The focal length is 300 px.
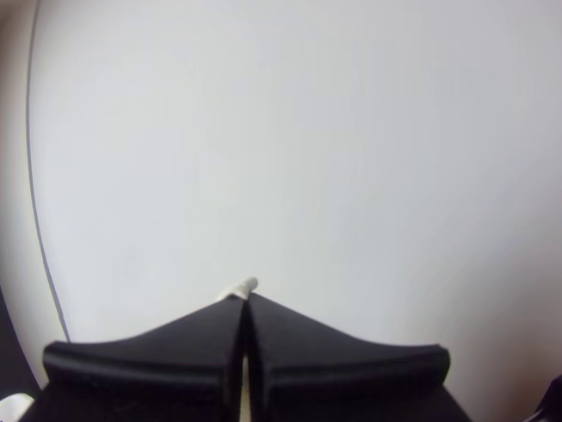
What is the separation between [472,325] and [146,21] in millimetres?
706

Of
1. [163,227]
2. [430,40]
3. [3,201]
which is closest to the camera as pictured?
[430,40]

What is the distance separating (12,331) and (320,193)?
136.5 centimetres

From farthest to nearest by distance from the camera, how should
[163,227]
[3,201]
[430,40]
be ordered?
[3,201]
[163,227]
[430,40]

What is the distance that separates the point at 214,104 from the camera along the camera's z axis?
395 mm

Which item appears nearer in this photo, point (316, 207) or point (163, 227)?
point (316, 207)

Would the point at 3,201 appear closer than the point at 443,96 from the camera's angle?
No

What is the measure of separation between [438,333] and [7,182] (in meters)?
1.15

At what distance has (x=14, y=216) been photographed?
64.0 cm

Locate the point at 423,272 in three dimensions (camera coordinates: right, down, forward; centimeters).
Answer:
(17.5, 7.2, 32.9)

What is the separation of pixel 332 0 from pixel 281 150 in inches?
9.00

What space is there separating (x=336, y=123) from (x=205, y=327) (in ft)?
1.06

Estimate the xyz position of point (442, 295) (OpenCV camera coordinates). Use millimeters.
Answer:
(205, 102, 322)

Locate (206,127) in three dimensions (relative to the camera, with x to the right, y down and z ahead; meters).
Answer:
(-0.105, -0.121, 0.403)

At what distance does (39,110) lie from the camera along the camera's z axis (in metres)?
0.55

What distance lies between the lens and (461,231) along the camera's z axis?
311 mm

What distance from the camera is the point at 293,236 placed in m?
0.38

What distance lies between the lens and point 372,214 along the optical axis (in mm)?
344

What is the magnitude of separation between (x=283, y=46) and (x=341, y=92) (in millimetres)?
103

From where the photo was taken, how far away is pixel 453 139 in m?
0.30

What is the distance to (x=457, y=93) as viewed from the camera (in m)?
0.30

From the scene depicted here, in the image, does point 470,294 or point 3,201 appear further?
point 3,201

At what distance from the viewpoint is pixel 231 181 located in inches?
15.64
